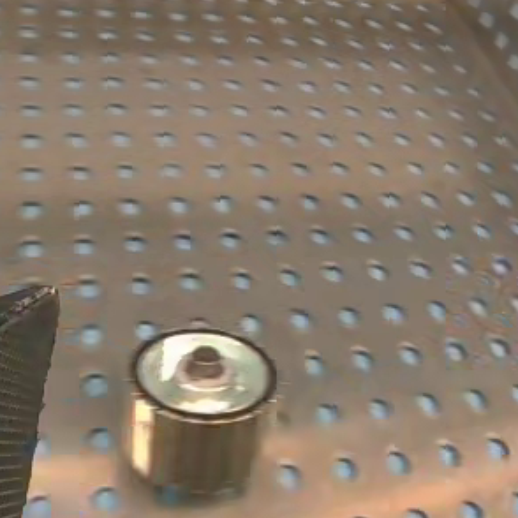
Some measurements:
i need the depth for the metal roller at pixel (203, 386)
16.4 centimeters
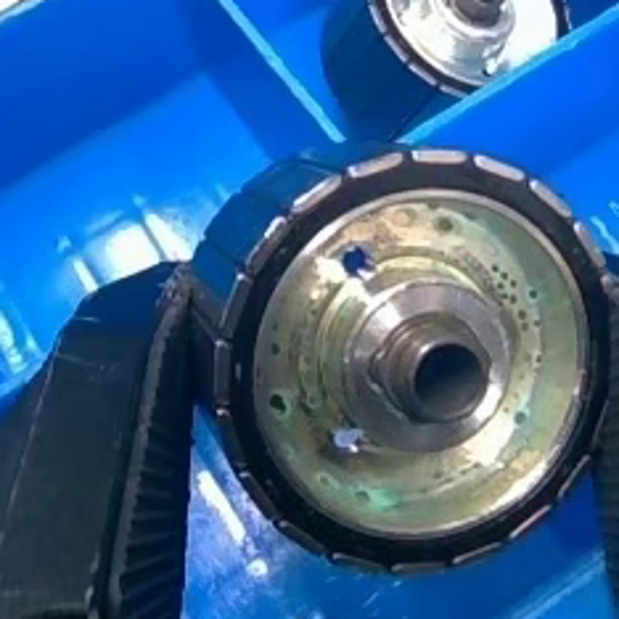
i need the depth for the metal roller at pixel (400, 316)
8.5 centimeters
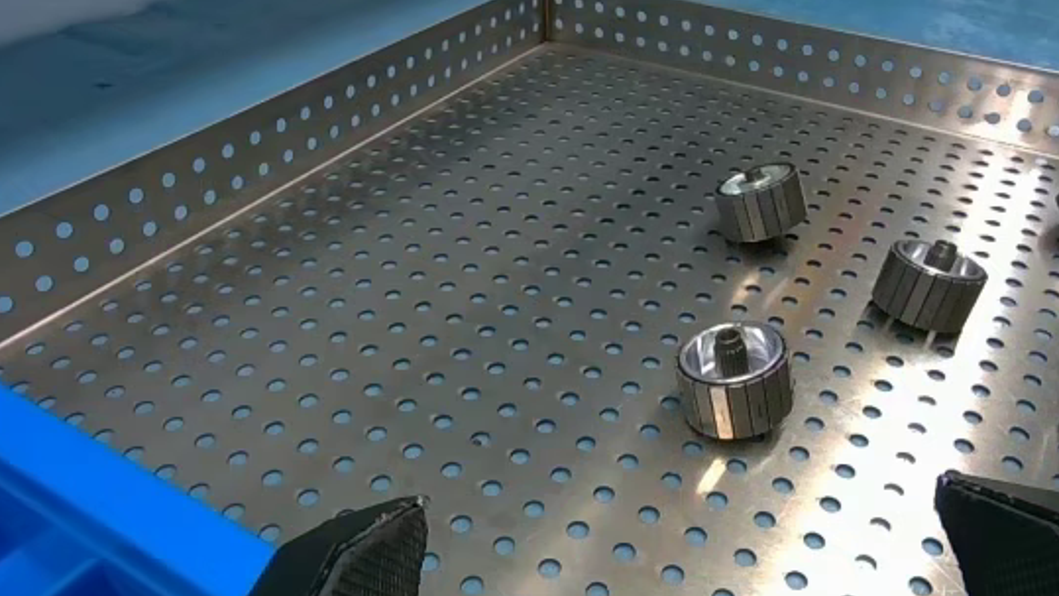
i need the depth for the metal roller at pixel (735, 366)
24.1 centimeters
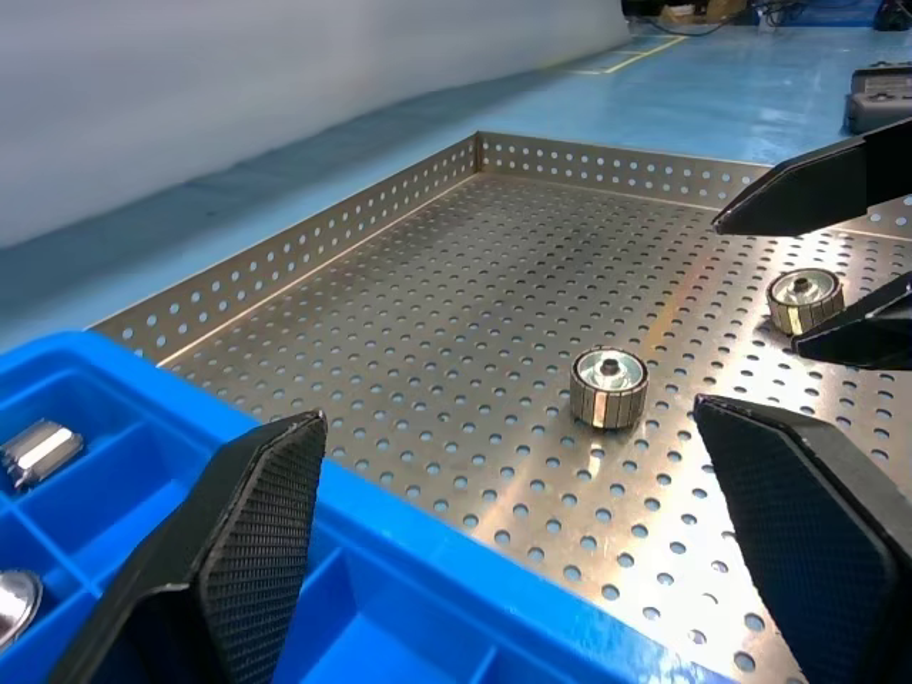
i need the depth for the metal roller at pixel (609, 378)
25.9 centimeters
